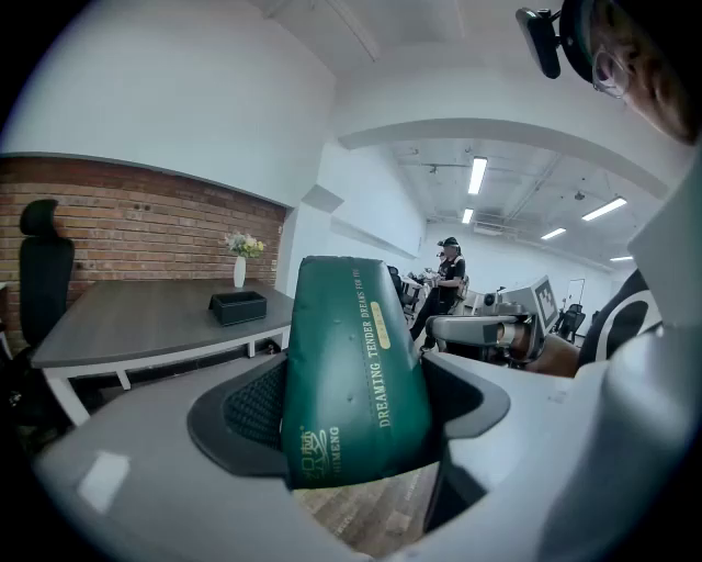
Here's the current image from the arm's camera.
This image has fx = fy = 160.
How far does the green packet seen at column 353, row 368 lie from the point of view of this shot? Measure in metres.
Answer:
0.095 metres
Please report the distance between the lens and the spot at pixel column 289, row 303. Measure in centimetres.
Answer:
93.7 centimetres
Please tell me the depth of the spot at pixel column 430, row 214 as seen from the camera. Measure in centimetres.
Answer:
484.5 centimetres
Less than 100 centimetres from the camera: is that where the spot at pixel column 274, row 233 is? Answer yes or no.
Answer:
No
